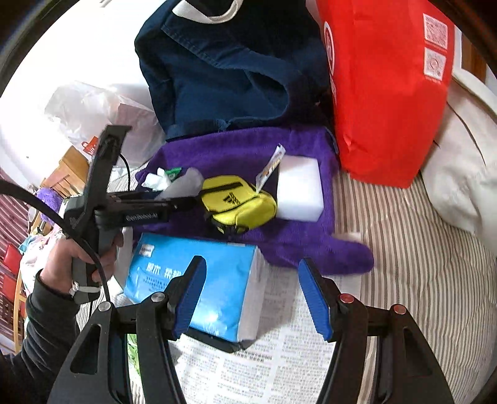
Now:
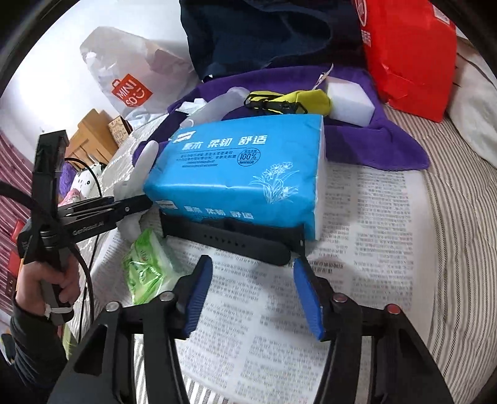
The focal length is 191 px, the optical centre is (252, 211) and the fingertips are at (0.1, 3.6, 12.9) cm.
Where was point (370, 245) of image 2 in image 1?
[294, 345]
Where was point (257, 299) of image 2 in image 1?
[214, 372]
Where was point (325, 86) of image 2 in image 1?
[275, 181]
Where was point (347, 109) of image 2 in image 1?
[294, 208]
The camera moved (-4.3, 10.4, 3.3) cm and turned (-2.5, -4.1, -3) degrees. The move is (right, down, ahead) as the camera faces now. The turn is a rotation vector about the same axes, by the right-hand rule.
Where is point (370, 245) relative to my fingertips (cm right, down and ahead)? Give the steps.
Match in image 1: (294, 345)
Lens distortion: too large to triangulate
Estimated depth ≈ 12.4 cm
Right of the camera ≈ 8.9 cm
Down from the camera ≈ 2.6 cm
From the fingertips = (right, down, depth) - fingertips = (8.9, 2.6, 12.4) - (0.1, 3.6, 12.9) = (8.8, -1.0, -0.5) cm
Is that point where the fingertips would close? no
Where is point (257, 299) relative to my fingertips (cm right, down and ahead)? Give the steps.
Match in image 1: (214, 372)
Lens distortion: too large to triangulate
Estimated depth ≈ 13.0 cm
Right of the camera ≈ 0.3 cm
Down from the camera ≈ 6.5 cm
From the fingertips = (right, down, depth) - fingertips = (0.3, 6.5, 13.0) - (0.1, 3.6, 12.9) = (0.2, 2.9, 0.1) cm
Is that point where the fingertips would close? no
